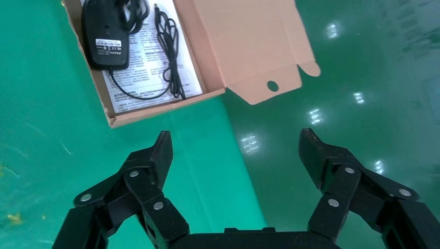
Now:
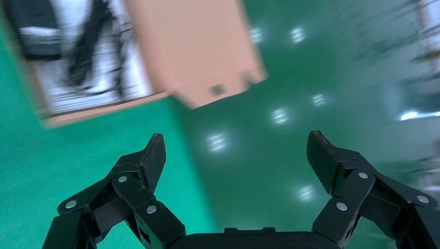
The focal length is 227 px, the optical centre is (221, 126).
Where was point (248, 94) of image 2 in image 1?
[299, 91]
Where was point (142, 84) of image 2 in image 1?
[194, 83]
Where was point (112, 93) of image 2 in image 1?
[168, 91]
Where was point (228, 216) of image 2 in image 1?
[284, 222]
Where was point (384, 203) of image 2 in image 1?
on the gripper
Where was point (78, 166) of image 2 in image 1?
hidden
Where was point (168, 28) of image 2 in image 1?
[220, 23]
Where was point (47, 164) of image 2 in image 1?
[110, 165]
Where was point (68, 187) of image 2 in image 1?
hidden
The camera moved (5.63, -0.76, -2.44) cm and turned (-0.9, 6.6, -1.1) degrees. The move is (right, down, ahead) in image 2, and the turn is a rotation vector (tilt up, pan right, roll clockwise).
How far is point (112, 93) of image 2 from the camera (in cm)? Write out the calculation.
Match in image 1: (168, 91)
Lens distortion: small
Corrected for the turn = (168, 91) rotated by (0.9, -6.6, 1.1) degrees = (140, 85)
Parallax in x = 140 - 112 = 28 px
Pixels from centre = 140 - 221 = -81 px
Depth = (focal length · move right - pixels from centre · move ahead) / parallax = (227 · 5.63 - (-81) · (-2.44)) / 28 = (1278.01 - 197.64) / 28 = 1080.37 / 28 = 38.6 cm
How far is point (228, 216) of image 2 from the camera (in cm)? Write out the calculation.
Match in image 1: (284, 222)
Lens distortion: small
Corrected for the turn = (284, 222) rotated by (0.9, -6.6, 1.1) degrees = (255, 216)
Parallax in x = 255 - 228 = 27 px
Pixels from centre = 255 - 221 = 34 px
Depth = (focal length · move right - pixels from centre · move ahead) / parallax = (227 · 5.63 - 34 · (-2.44)) / 27 = (1278.01 - (-82.96)) / 27 = 1360.97 / 27 = 50.4 cm
